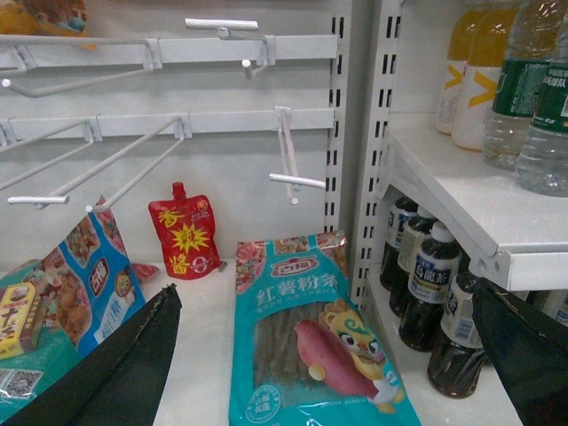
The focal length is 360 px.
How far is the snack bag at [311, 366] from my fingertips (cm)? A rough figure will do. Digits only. 34
